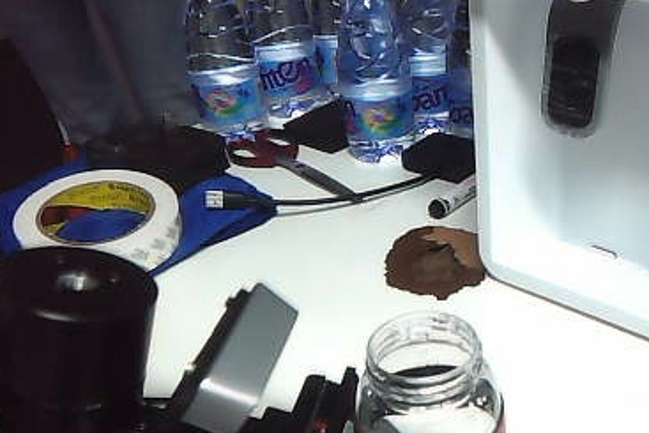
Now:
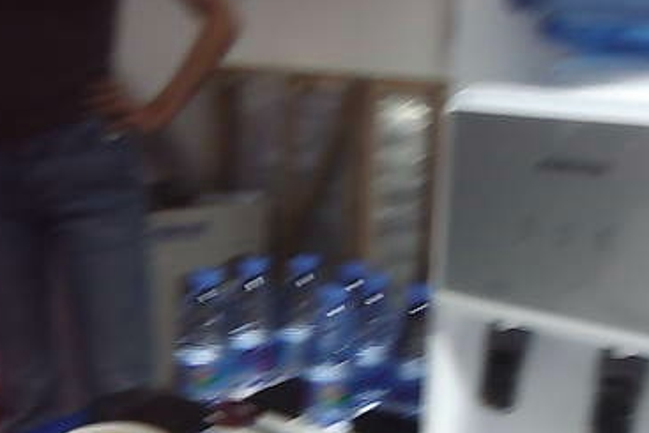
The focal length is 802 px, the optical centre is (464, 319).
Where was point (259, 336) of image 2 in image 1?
[293, 46]
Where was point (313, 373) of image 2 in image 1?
[355, 90]
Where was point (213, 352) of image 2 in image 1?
[233, 70]
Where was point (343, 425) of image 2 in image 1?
[398, 156]
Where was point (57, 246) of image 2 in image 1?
out of view
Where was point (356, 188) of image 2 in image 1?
out of view
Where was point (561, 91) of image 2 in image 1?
out of view
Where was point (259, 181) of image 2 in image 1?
out of view
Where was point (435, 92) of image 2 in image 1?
out of view
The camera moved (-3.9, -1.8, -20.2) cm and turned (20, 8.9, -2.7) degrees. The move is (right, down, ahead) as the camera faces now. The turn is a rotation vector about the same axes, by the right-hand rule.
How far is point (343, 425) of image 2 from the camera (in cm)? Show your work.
Match in image 1: (398, 156)
Lens distortion: small
With the camera's turn undone = (398, 156) rotated by (-20, -8.9, 2.7) degrees = (271, 433)
Disparity in x = 271 - 343 = -72 px
Pixels from centre = 271 - 464 = -193 px
Depth = (focal length * move right - pixels from centre * move ahead) / disparity = (802 * (-3.9) - (-193) * (-20.2)) / (-72) = (-3127.8 - 3898.6) / (-72) = -7026.4 / (-72) = 97.6 cm
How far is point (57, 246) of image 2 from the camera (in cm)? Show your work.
Match in image 1: out of view, so can't triangulate
Estimated depth ~ 150.9 cm
